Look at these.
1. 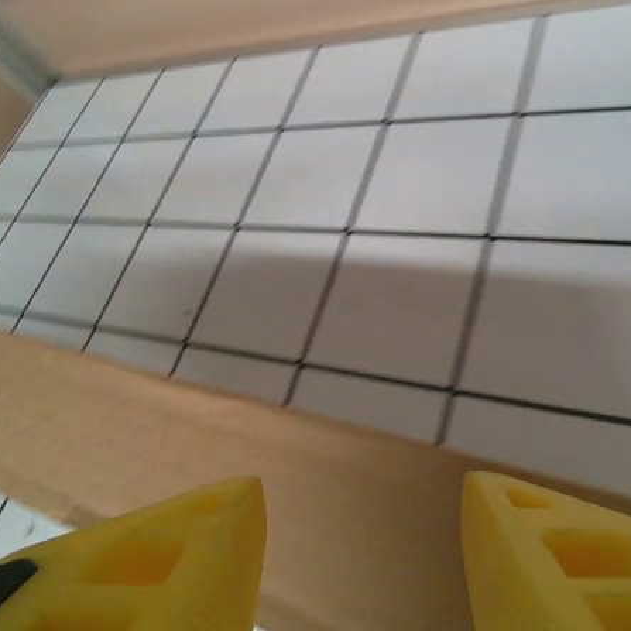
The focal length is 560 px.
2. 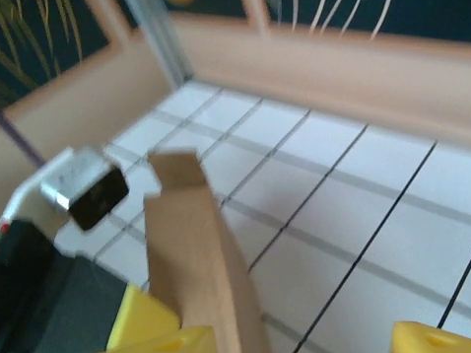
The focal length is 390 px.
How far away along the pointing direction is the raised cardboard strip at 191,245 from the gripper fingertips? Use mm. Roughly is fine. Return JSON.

{"value_mm": 151}

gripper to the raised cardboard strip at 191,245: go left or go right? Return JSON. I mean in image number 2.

{"value": "left"}

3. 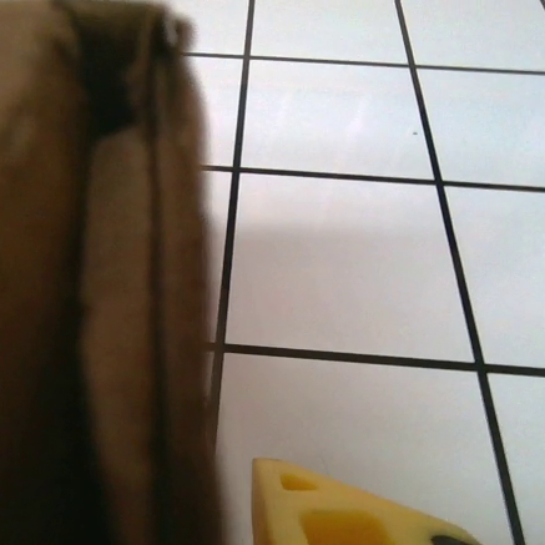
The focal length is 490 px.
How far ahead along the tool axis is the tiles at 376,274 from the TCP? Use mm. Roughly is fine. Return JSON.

{"value_mm": 126}

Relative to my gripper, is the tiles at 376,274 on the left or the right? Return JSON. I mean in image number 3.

{"value": "right"}

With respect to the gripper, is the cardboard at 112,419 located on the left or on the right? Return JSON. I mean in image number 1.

{"value": "left"}

